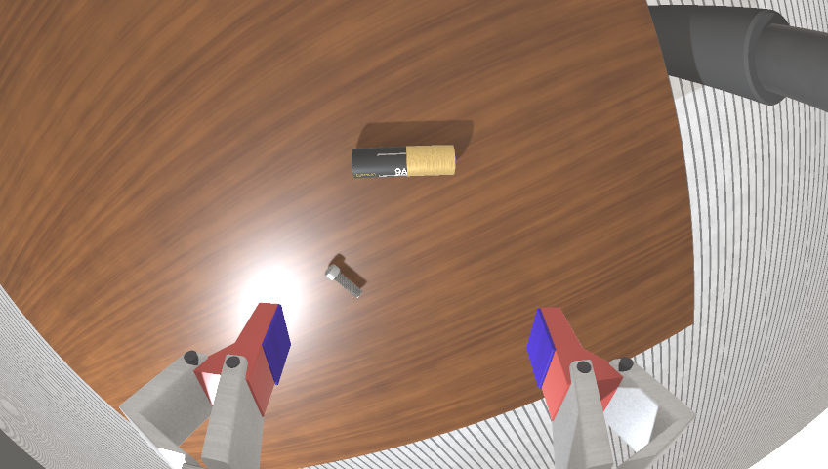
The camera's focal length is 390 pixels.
sideways alignment to the battery	Left: 5 millimetres
the bolt approach-axis distance ahead of gripper	154 millimetres
the bolt left or right of hand	Left
in-plane offset from the gripper axis to the surface at [81, 22]	Left: 270 millimetres and up: 147 millimetres
gripper approach distance the battery	146 millimetres
forward distance from the gripper tips along the gripper's pointing direction to the surface at [81, 22]	159 millimetres
